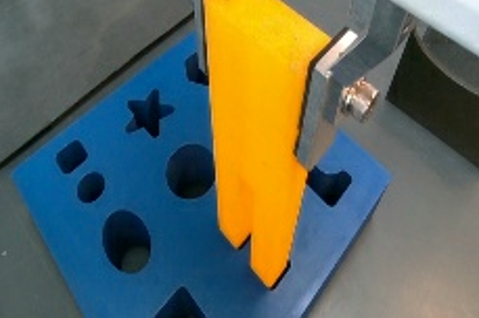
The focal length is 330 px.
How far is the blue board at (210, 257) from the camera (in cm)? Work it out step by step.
True span ~ 24.0 cm
Edges: (42, 149), (302, 317)
Apparent span = sqrt((302 - 42)**2 + (317 - 149)**2) = 310 px
Distance = focal length * true span / apparent span = 330 * 24.0 / 310 = 25.5 cm
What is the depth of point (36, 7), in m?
0.339
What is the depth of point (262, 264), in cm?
21.5
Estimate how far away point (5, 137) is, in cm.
32.9
